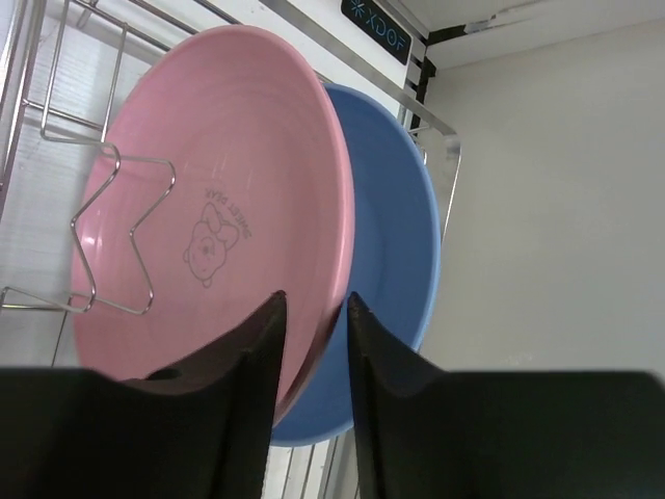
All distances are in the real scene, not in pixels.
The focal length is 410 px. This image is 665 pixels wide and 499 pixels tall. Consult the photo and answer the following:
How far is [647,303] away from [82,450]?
17.35 inches

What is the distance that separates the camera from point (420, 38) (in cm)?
49.4

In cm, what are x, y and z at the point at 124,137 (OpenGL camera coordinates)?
(-11.8, 6.7, -22.7)

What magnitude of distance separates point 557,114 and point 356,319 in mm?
433

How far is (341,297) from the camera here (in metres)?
0.13

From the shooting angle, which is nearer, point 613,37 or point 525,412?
point 525,412

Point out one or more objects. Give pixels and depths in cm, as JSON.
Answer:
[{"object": "pink plate", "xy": [208, 125], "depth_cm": 20.4}, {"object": "blue plate", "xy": [405, 250], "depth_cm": 18.8}]

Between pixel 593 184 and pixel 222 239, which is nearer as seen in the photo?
pixel 222 239

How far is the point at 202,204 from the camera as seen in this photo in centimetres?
20.4

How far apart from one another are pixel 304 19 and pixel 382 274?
0.873ft

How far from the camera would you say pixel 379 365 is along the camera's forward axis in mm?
81

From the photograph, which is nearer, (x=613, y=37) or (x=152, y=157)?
(x=152, y=157)

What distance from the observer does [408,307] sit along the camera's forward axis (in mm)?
179

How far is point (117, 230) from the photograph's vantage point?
233mm

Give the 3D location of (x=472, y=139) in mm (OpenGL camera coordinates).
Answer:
(172, 143, -499)

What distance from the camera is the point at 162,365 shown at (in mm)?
196

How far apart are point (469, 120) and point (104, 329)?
0.46m

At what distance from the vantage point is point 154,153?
0.733 ft
